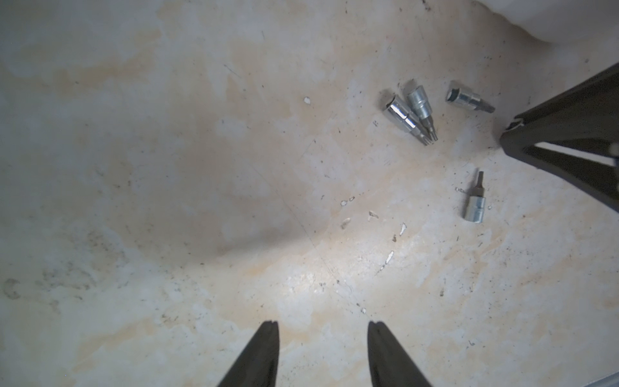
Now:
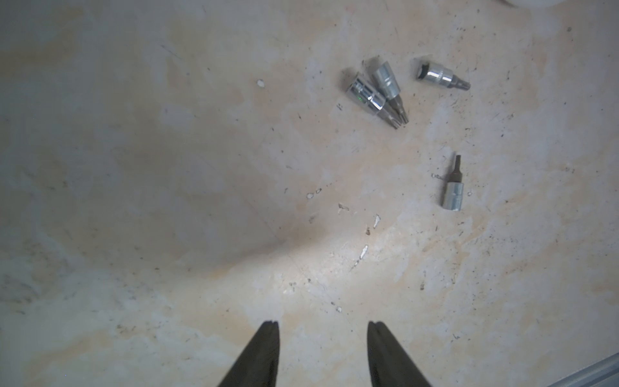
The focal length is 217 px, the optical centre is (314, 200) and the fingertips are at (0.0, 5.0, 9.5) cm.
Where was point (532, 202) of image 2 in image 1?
[548, 218]
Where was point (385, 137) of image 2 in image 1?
[414, 152]
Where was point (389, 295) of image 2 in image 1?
[411, 300]
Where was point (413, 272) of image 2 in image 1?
[434, 279]
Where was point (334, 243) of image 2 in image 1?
[363, 248]
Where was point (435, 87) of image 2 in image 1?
[462, 109]
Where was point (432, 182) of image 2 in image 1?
[455, 195]
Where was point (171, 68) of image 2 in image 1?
[230, 84]
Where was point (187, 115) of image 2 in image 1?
[240, 126]
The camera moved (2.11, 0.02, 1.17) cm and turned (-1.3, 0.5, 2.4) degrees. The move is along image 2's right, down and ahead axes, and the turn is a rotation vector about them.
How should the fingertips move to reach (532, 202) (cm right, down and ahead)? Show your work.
Match in image 1: (548, 218)
Lens distortion: small
With the camera's turn undone = (548, 218) rotated by (1.3, -0.5, -2.4) degrees = (544, 203)
Disparity in x = 544 - 532 = 12 px
Pixels from centre = 544 - 314 = 230 px
Depth = (focal length · move right - pixels from centre · move ahead) / disparity = (217 · 2.11 - 230 · 1.17) / 12 = (457.87 - 269.1) / 12 = 188.77 / 12 = 15.7 cm
Right of the camera = (x - centre x) · depth / focal length = (532 - 314) · 15.7 / 217 = 15.8 cm
Down from the camera = (y - centre y) · depth / focal length = (202 - 200) · 15.7 / 217 = 0.1 cm
Offset = (right, down, depth) - fingertips = (15.8, 0.1, 15.7) - (0.0, 5.0, 9.5) = (15.8, -4.9, 6.2) cm
Would closing now pinch that exact spot? no
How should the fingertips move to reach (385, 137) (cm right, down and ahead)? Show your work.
Match in image 1: (414, 152)
Lens distortion: small
With the camera's turn undone = (414, 152) rotated by (1.3, -0.5, -2.4) degrees = (410, 143)
Disparity in x = 410 - 385 = 25 px
Pixels from centre = 410 - 314 = 96 px
Depth = (focal length · move right - pixels from centre · move ahead) / disparity = (217 · 2.11 - 96 · 1.17) / 25 = (457.87 - 112.32) / 25 = 345.55 / 25 = 13.8 cm
Right of the camera ≈ 4.5 cm
Down from the camera ≈ -3.7 cm
Offset = (right, down, depth) - fingertips = (4.5, -3.7, 13.8) - (0.0, 5.0, 9.5) = (4.5, -8.7, 4.3) cm
Would closing now pinch that exact spot? no
